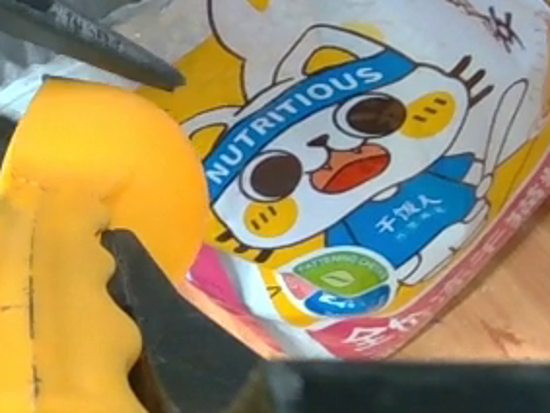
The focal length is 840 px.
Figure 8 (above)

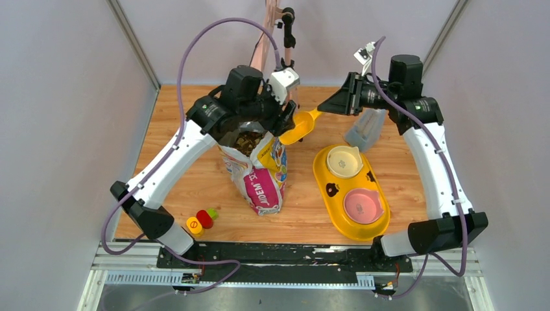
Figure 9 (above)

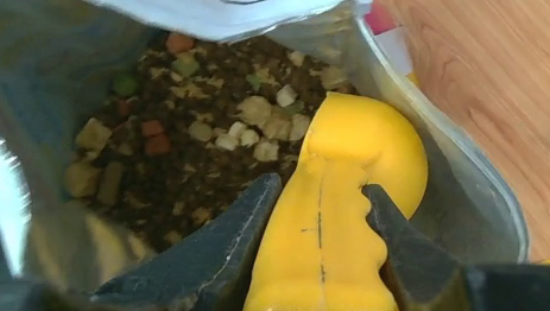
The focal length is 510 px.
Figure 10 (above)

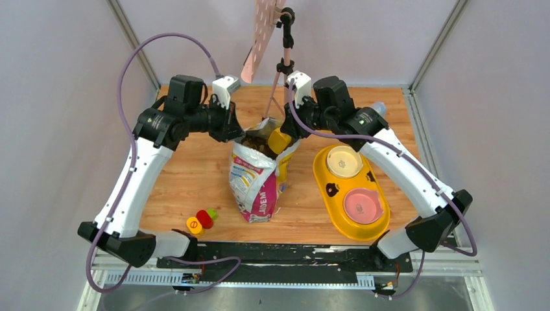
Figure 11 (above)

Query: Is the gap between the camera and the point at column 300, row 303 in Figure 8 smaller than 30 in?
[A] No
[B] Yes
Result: B
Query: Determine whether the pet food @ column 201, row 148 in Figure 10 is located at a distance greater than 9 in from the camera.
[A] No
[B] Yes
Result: B
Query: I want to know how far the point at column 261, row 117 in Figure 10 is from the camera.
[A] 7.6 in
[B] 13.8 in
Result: B
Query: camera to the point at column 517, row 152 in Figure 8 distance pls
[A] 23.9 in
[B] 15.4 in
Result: B
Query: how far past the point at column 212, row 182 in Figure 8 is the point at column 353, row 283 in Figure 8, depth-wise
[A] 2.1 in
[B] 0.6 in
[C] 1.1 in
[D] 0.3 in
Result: A
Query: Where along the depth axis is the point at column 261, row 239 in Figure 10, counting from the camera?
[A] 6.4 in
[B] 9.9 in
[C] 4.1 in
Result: C
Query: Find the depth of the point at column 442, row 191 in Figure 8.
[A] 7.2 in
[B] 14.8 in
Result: B
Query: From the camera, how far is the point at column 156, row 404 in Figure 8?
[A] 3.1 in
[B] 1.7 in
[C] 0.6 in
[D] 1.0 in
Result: A
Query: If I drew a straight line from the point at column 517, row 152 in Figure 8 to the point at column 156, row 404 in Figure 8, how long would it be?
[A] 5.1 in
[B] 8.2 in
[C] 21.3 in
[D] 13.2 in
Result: D
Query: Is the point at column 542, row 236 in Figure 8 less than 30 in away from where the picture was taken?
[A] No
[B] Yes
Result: B
